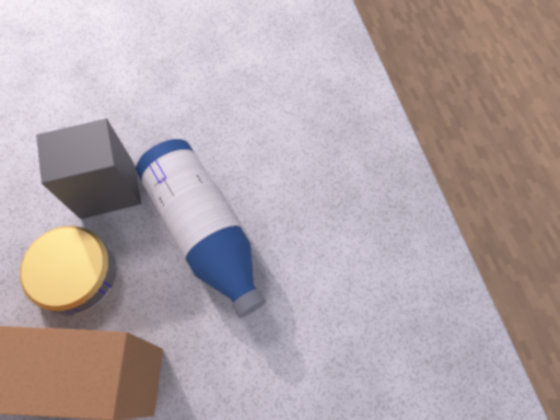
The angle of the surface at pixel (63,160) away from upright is 90°.
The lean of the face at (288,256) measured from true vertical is 90°.
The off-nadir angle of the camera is 21°.
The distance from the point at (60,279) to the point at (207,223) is 151 mm.
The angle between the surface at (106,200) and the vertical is 0°.
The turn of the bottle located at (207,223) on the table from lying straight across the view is 58°.
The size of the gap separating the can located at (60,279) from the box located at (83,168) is 18 mm.
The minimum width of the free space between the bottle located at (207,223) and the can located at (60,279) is 62 mm.
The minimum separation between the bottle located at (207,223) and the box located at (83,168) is 7 mm.
